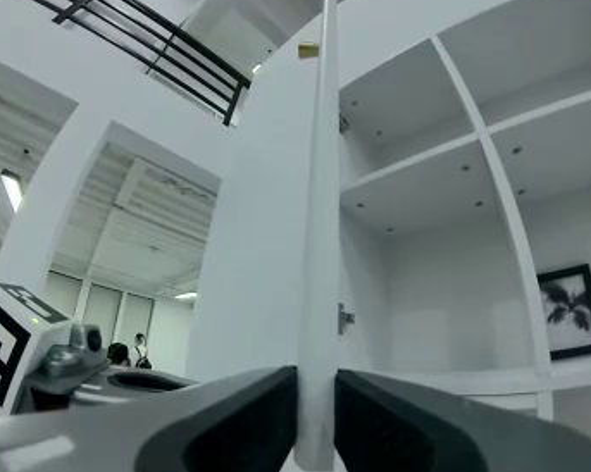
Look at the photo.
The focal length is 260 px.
**I want to know how far point (95, 171) is from the camera. Measure in meters. Answer in JSON.**
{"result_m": 1.90}

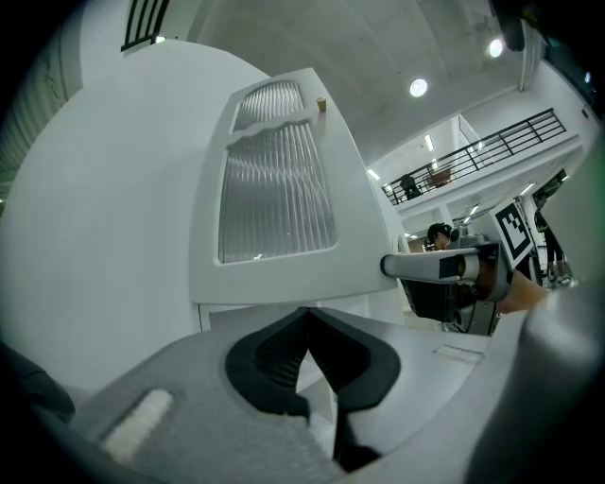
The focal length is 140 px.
**I want to know how far point (197, 230) is from the camera. Measure in meters. Answer in JSON.**
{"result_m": 0.22}

